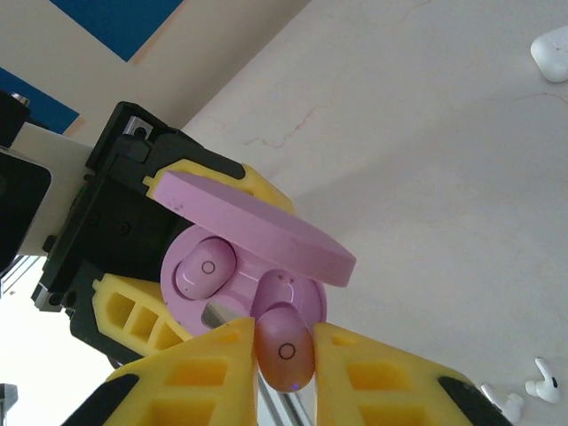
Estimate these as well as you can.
Need depth of pixel 248,35 from the camera. Tell me briefly.
Somewhere near 646 millimetres.

Who's closer to the camera, pixel 259,214 or pixel 319,66? Answer in a sentence.
Pixel 259,214 is nearer the lens.

what depth is pixel 211,66 at
Tell me briefly.
652 millimetres or so.

How distant is pixel 259,214 from pixel 248,35? Tell me briefly.
657 millimetres

How far is pixel 211,66 to pixel 357,61? Answer in a sentence.
That's roughly 290 millimetres.

